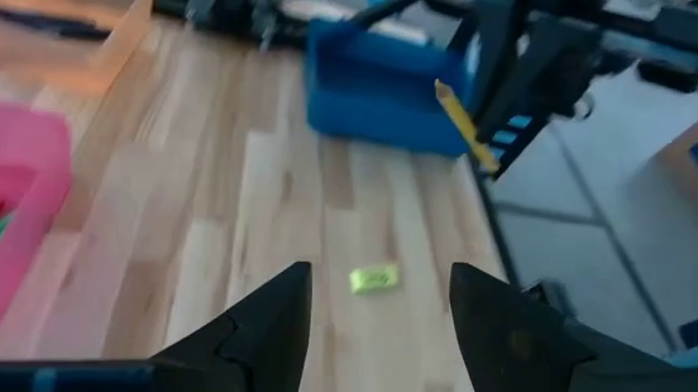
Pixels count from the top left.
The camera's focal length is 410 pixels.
Input: how far away is the dark blue bin at (x=378, y=89) from the pencil at (x=464, y=125)
Output: The distance is about 0.407 m.
Input: what depth is the dark blue bin at (x=378, y=89) at
Output: 0.647 m.
Input: Of the pencil at (x=464, y=125) and the spot at (x=237, y=288), which lies nearer to the camera?
Output: Pretty sure it's the pencil at (x=464, y=125).
Input: depth of the spot at (x=511, y=366)
Output: 0.074 m or so.
Input: For this image, determine the depth of the spot at (x=381, y=192).
Output: I'd say 0.512 m.
Input: Work out how far the spot at (x=61, y=328) is from the spot at (x=591, y=210).
Output: It's about 2.356 m.
Input: Please report the distance between the lens and the spot at (x=302, y=187).
Output: Somewhere near 0.477 m.
